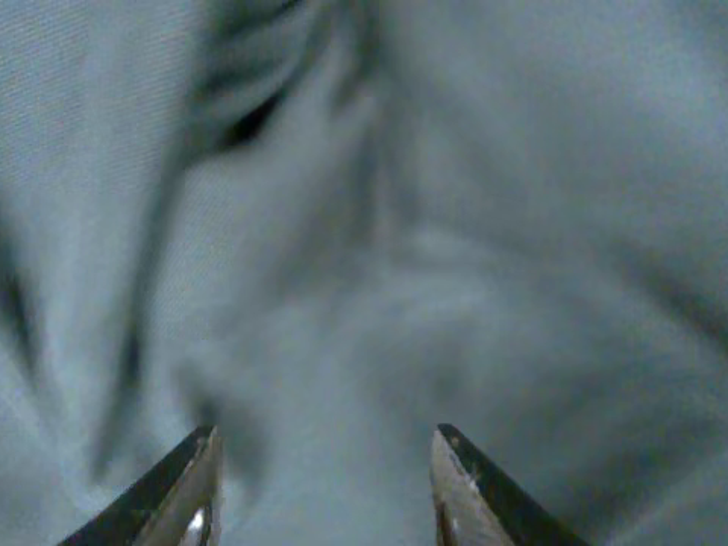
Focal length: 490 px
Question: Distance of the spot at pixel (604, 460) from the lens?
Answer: 19.6 cm or so.

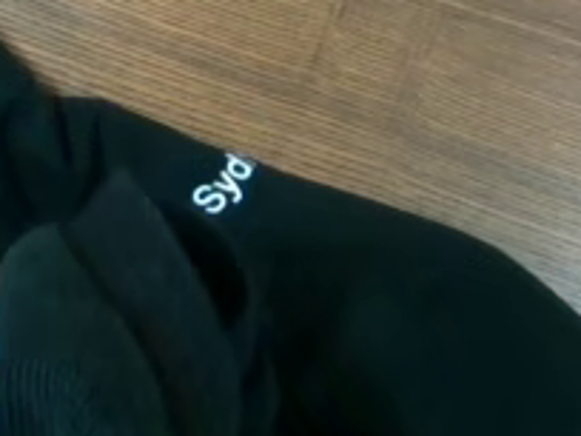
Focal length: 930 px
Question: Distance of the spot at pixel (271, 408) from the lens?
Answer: 34.7 cm or so.

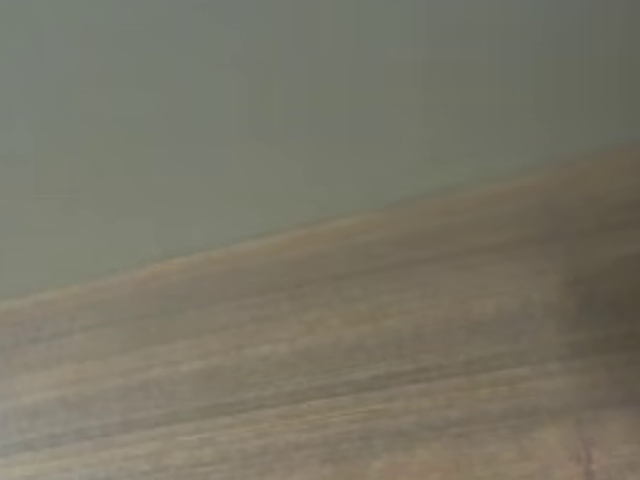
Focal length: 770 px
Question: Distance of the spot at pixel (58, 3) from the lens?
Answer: 55.0 cm or so.

